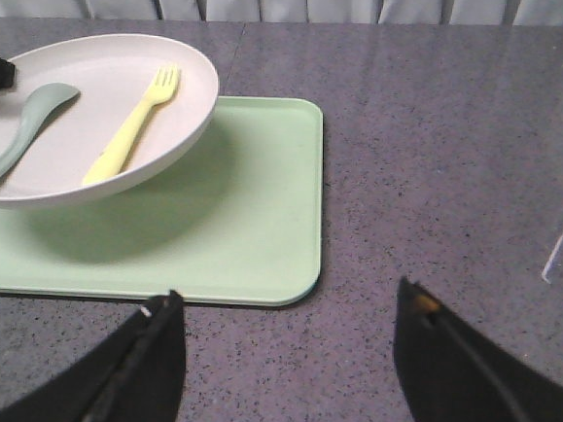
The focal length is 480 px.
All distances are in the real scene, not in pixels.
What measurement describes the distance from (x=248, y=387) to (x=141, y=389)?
0.753 feet

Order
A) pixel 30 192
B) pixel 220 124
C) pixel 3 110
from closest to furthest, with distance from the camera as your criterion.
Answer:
pixel 30 192, pixel 3 110, pixel 220 124

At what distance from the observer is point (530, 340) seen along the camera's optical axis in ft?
1.065

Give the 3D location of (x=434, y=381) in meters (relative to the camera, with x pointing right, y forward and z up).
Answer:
(0.029, 0.092, -0.032)

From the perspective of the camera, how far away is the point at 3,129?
39.8 centimetres

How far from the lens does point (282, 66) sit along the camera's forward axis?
59.9 centimetres

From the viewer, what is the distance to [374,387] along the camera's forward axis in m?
0.303

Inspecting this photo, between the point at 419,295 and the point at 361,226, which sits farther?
the point at 361,226

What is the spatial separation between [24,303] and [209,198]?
16.0 cm

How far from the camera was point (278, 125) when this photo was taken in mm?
498

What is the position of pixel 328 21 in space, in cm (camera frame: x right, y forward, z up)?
(6.9, 69.8, 27.8)

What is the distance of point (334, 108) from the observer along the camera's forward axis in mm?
527

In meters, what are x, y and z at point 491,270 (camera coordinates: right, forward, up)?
(0.158, 0.367, -0.045)

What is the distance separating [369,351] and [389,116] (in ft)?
0.925

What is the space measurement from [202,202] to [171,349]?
31.6 centimetres

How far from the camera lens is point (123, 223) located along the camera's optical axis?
39.9 centimetres

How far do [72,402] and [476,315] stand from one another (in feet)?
1.045

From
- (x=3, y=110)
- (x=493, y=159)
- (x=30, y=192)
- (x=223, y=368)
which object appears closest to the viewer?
(x=223, y=368)

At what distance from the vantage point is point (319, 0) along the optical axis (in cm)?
67.8

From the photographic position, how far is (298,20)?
69.9 cm

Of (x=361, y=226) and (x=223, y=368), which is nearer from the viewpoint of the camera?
(x=223, y=368)

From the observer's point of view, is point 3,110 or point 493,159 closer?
point 3,110

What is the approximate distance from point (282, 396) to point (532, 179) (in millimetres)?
302
